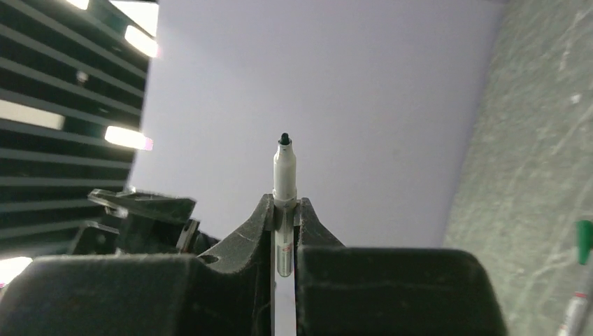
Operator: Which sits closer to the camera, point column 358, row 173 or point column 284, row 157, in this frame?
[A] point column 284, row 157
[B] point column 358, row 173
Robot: A
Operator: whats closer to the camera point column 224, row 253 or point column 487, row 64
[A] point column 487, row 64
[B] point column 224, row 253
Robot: B
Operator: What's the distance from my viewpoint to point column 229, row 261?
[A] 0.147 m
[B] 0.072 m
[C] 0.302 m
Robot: B
